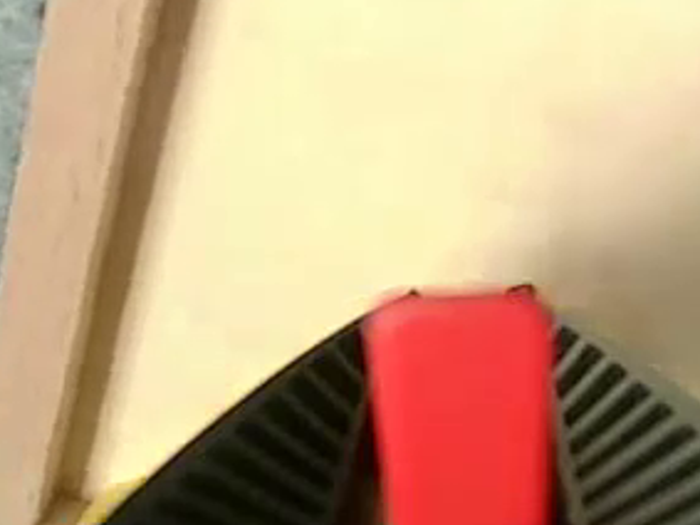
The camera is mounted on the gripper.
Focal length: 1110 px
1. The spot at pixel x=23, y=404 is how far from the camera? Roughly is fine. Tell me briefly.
From the lens, the spot at pixel x=23, y=404 is about 14 centimeters away.
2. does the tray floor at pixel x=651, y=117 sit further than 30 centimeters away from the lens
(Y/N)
N
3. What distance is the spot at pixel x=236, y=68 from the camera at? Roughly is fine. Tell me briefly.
The spot at pixel x=236, y=68 is at a depth of 12 centimeters.
